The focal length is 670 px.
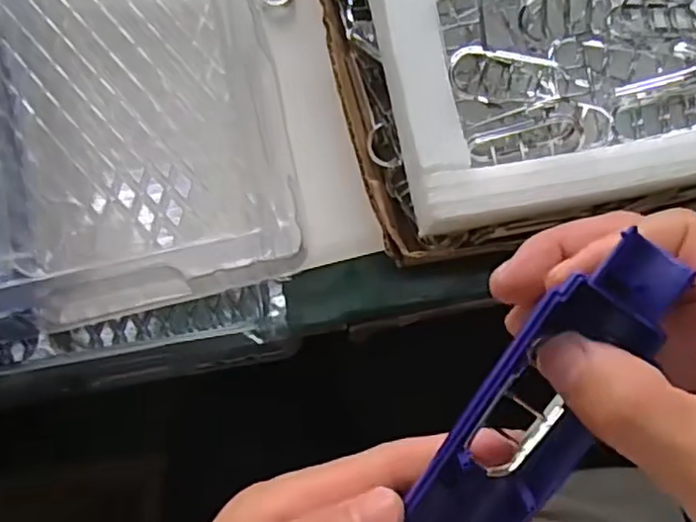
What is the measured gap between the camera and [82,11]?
0.303 metres

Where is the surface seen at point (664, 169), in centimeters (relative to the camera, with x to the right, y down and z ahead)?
(13.6, -3.9, 27.8)

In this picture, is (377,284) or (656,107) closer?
(656,107)

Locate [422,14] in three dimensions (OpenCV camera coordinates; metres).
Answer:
(0.033, -0.106, 0.284)

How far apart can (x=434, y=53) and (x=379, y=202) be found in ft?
0.235

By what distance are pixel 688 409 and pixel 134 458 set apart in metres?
0.643

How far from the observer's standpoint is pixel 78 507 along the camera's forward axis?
686mm

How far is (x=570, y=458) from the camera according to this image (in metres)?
0.204

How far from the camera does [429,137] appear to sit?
0.281 m

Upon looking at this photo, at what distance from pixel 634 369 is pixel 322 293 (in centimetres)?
18.7

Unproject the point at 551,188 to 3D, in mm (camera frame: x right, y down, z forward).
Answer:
(85, -30, 274)

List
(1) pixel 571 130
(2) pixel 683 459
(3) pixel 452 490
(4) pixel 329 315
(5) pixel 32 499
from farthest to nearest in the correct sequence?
(5) pixel 32 499 → (4) pixel 329 315 → (1) pixel 571 130 → (3) pixel 452 490 → (2) pixel 683 459

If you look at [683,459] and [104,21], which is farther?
[104,21]

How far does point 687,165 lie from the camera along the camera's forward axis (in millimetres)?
279

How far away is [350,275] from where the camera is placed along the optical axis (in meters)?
0.351

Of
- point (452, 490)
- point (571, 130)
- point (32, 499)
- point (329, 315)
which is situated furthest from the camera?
point (32, 499)

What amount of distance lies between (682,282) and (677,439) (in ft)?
0.152

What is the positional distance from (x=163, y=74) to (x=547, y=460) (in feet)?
0.733

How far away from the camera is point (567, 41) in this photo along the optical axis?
29.9cm

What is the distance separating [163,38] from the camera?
30.4 cm

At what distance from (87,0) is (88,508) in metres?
0.545

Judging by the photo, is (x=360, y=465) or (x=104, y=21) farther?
(x=104, y=21)

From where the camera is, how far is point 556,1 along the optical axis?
0.982 ft
